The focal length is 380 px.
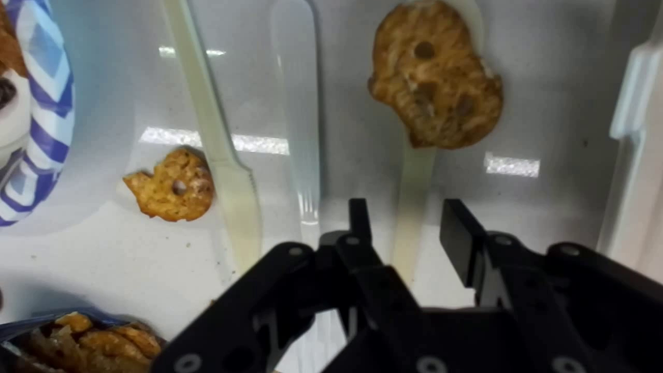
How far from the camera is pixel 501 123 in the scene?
0.520 feet

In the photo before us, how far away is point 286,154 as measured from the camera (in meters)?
0.17

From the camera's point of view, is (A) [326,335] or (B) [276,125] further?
(A) [326,335]

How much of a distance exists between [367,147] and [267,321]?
92 millimetres

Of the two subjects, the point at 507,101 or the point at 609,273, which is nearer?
the point at 609,273

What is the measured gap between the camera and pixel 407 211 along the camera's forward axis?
0.17 metres

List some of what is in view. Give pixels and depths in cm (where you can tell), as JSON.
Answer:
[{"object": "pale utensil handle", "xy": [413, 213], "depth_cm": 17.5}, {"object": "clear plastic utensil", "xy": [298, 103]}, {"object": "pale yellow knife", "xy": [235, 207], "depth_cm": 17.9}]

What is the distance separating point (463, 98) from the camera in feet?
0.47

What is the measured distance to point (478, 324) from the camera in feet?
0.30

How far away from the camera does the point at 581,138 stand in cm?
15.9

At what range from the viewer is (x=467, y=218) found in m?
0.15

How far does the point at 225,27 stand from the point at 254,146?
4.9 centimetres

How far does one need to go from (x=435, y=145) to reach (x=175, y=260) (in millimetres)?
140

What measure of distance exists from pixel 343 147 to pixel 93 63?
10.9 centimetres

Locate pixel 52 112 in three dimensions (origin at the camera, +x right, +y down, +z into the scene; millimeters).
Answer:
(-95, -26, 128)

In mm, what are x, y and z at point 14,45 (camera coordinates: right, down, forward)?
(-127, -56, 151)

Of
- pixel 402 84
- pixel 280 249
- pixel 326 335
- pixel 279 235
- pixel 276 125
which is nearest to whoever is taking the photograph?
pixel 280 249

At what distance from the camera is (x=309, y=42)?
0.15 metres
